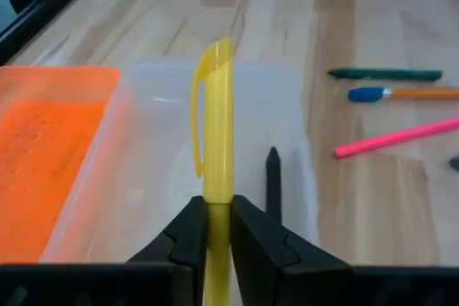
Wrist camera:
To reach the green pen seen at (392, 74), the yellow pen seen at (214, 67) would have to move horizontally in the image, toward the right.
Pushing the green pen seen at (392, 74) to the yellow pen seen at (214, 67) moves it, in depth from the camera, closer
